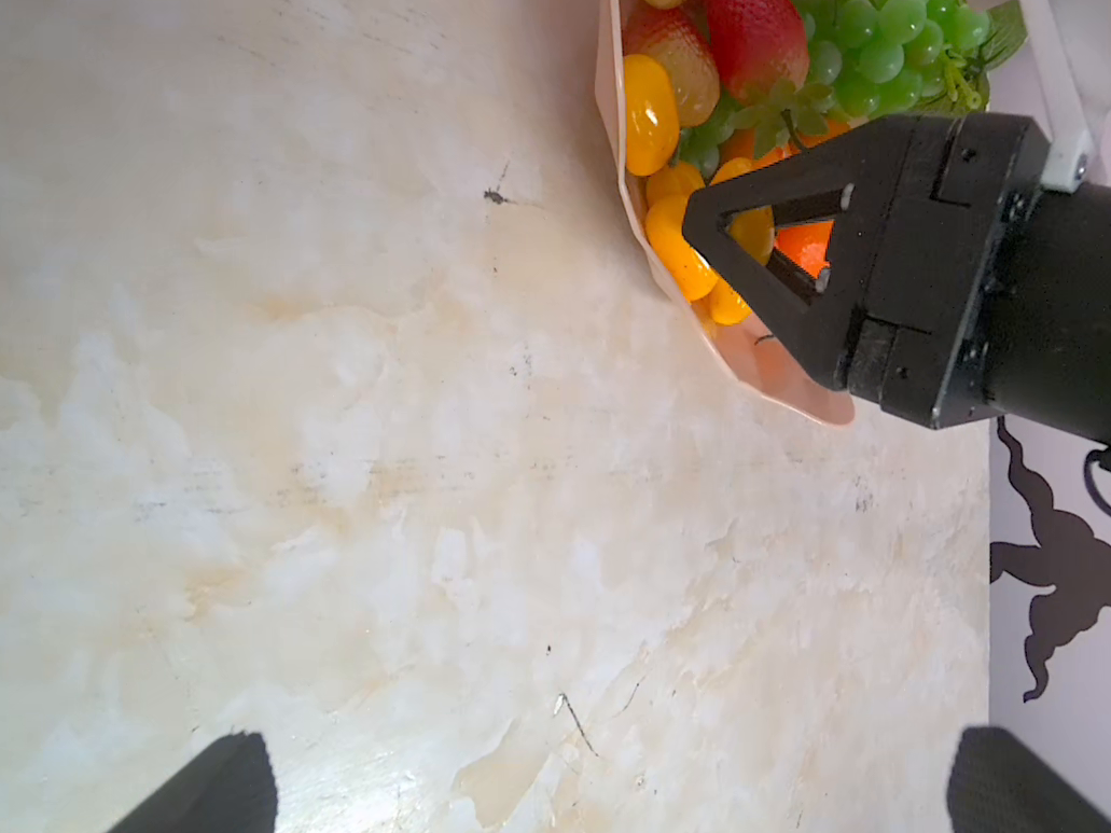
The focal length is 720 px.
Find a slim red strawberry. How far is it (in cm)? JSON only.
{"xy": [757, 25], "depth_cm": 27.4}
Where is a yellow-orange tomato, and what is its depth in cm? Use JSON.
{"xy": [648, 87], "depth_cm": 25.2}
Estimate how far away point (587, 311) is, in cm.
29.0
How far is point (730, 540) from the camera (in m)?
0.362
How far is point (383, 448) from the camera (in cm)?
22.4
